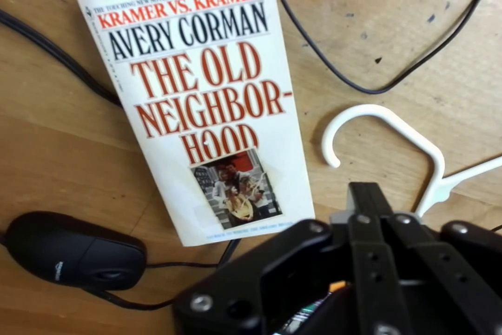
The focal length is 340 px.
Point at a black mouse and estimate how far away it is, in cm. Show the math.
Pixel: (77, 251)
Edges: (63, 285), (85, 221)
Span in the image = sqrt((85 - 63)**2 + (285 - 221)**2) = 68 px
True span ~ 5.2 cm
Depth = focal length * true span / span in the image = 340 * 5.2 / 68 = 26.0 cm
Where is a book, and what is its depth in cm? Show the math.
Pixel: (208, 116)
Edges: (130, 124), (293, 95)
Span in the image = sqrt((293 - 130)**2 + (124 - 95)**2) = 166 px
True span ~ 10.5 cm
Depth = focal length * true span / span in the image = 340 * 10.5 / 166 = 21.5 cm
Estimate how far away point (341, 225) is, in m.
0.133
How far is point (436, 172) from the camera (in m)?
0.272
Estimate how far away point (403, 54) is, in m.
0.228
